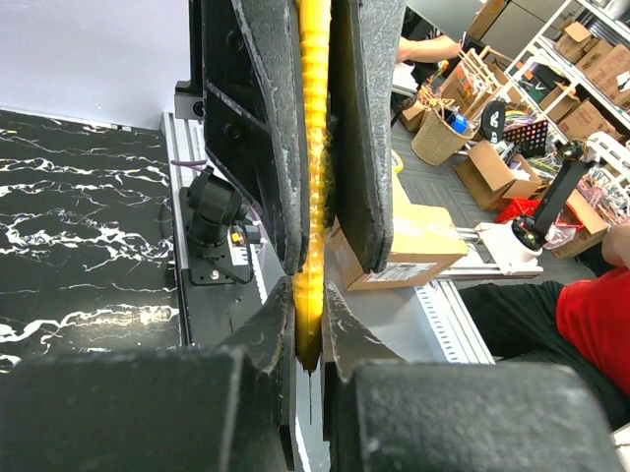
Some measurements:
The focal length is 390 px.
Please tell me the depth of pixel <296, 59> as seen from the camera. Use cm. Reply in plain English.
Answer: Pixel <296, 59> appears at a camera distance of 9.4 centimeters.
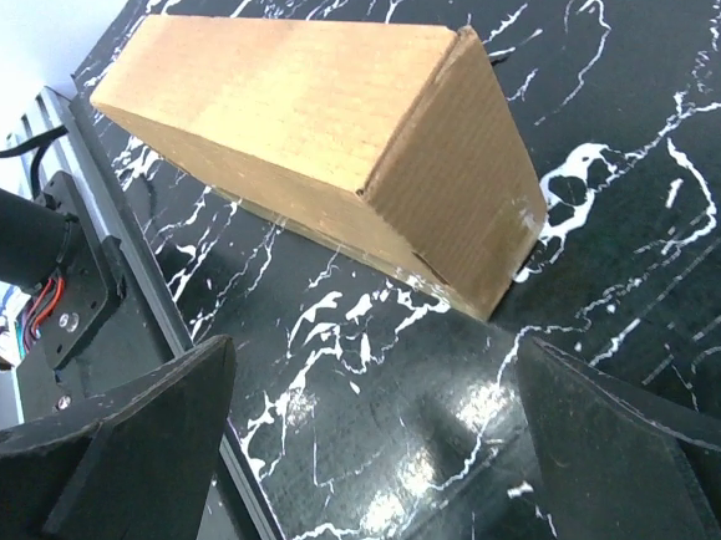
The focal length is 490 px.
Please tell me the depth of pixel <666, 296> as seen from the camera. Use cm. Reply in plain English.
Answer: Pixel <666, 296> appears at a camera distance of 15.4 centimeters.
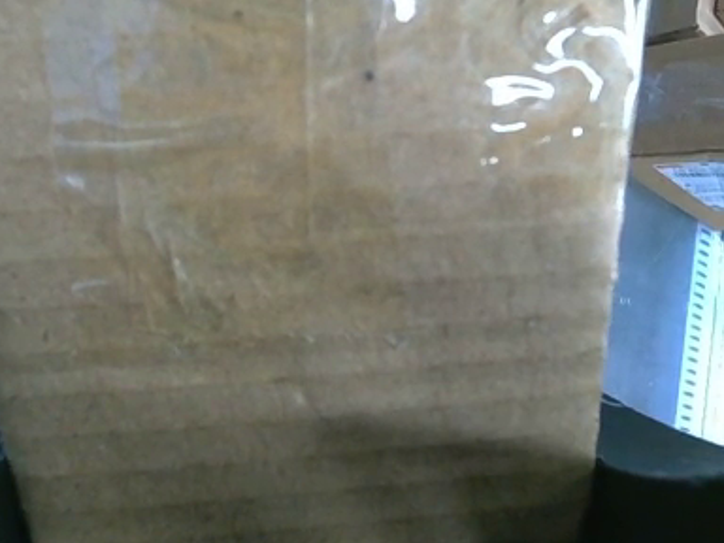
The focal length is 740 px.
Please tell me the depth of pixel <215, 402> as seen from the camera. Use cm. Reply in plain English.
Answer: Pixel <215, 402> appears at a camera distance of 6.6 centimeters.
